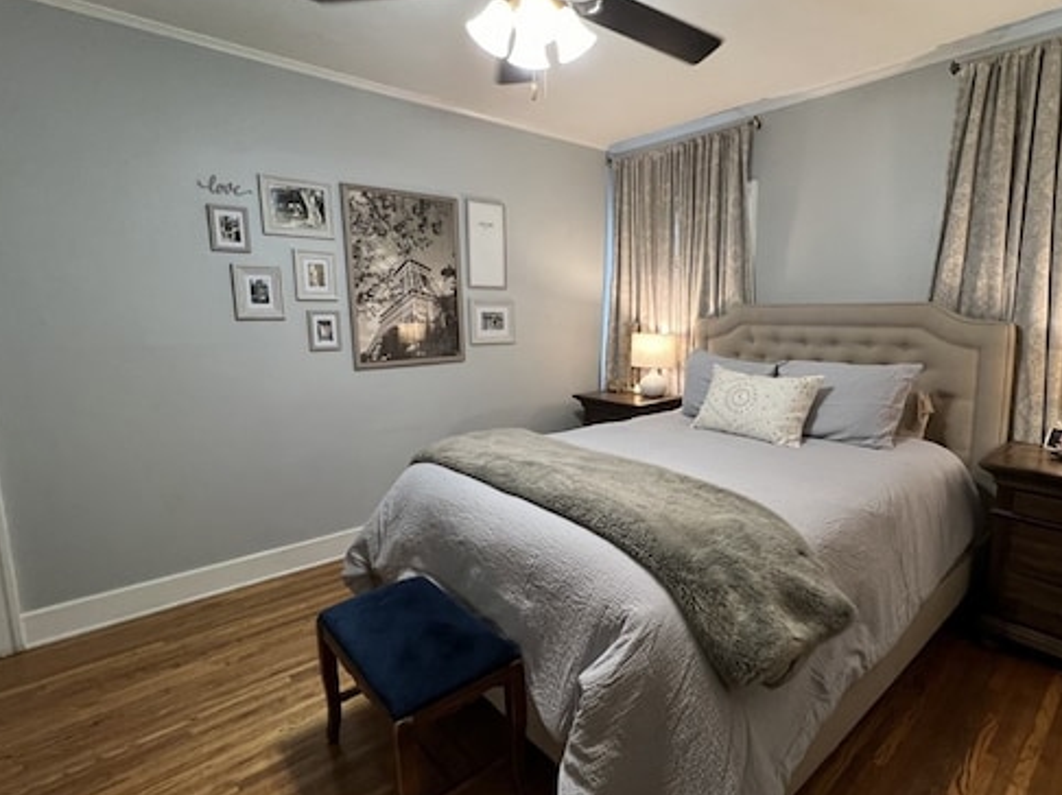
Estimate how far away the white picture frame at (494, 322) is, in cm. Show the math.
Opposite edges: (468, 323), (513, 323)
Real size: about 28.9 cm
Size in pixels = 513 - 468 = 45 px
Focal length: about 560 px
Distance from the camera = focal length * real size / size in pixels = 560 * 28.9 / 45 = 359.6 cm
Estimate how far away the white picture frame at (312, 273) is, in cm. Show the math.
Opposite edges: (314, 251), (314, 301)
Real size: about 25.6 cm
Size in pixels = 301 - 251 = 50 px
Distance from the camera = focal length * real size / size in pixels = 560 * 25.6 / 50 = 286.7 cm
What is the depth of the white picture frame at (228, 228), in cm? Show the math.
Opposite edges: (227, 205), (227, 252)
Real size: about 21.9 cm
Size in pixels = 252 - 205 = 47 px
Distance from the camera = focal length * real size / size in pixels = 560 * 21.9 / 47 = 260.9 cm
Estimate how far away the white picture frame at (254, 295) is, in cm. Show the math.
Opposite edges: (256, 265), (256, 320)
Real size: about 26.6 cm
Size in pixels = 320 - 265 = 55 px
Distance from the camera = focal length * real size / size in pixels = 560 * 26.6 / 55 = 270.8 cm
